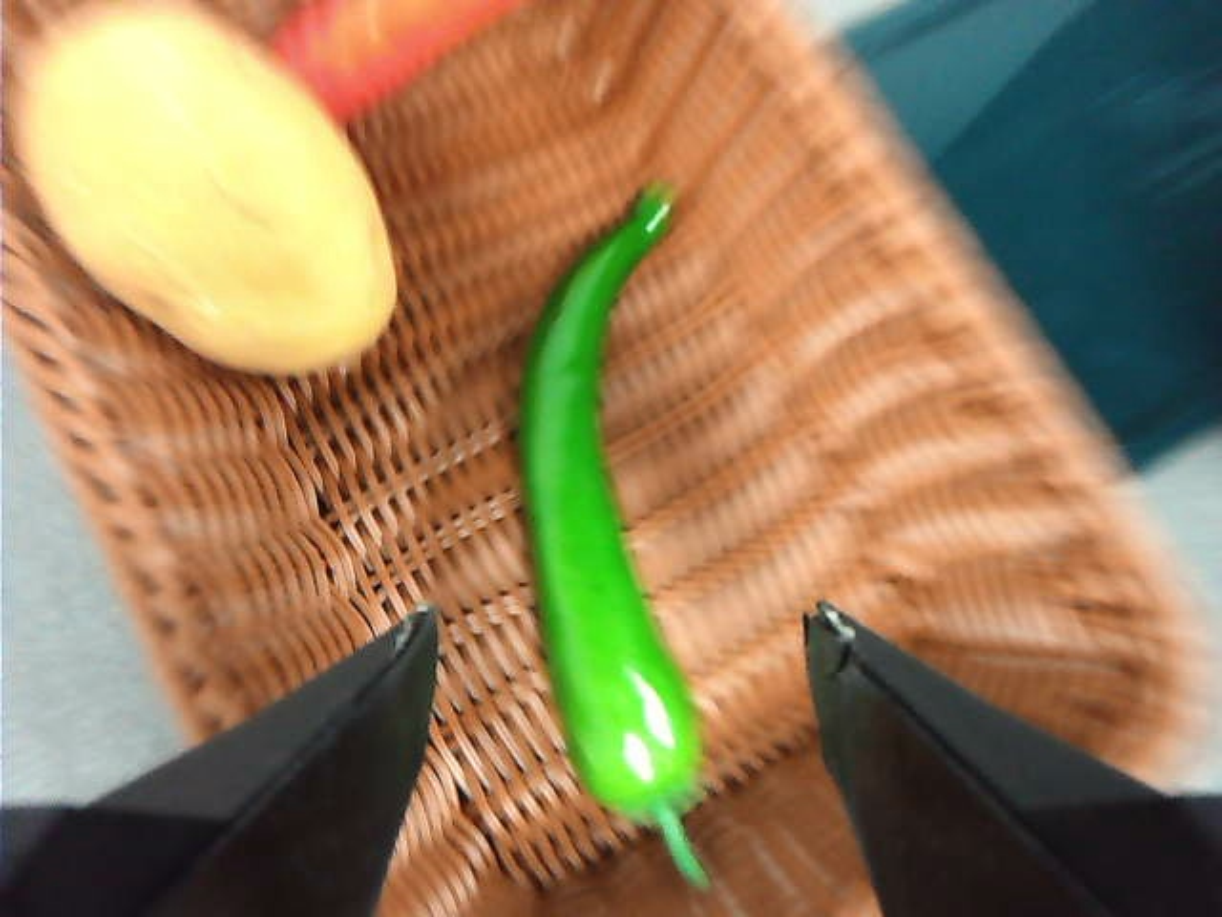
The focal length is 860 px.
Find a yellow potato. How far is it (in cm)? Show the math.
Position in the image: (201, 193)
Opposite edges: (116, 297), (299, 84)
Size in pixels = sqrt((299 - 116)^2 + (297 - 84)^2) = 281 px
Real size: about 6.5 cm
Depth = focal length * real size / size in pixels = 860 * 6.5 / 281 = 19.9 cm
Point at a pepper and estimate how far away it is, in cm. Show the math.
Position in the image: (587, 556)
Opposite edges: (591, 245), (623, 817)
Size in pixels = sqrt((623 - 591)^2 + (817 - 245)^2) = 573 px
Real size: about 15.2 cm
Depth = focal length * real size / size in pixels = 860 * 15.2 / 573 = 22.8 cm
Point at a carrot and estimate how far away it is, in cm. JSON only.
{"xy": [371, 33], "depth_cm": 23.1}
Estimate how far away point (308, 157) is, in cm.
19.7
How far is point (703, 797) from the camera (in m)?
0.233
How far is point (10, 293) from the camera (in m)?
0.189
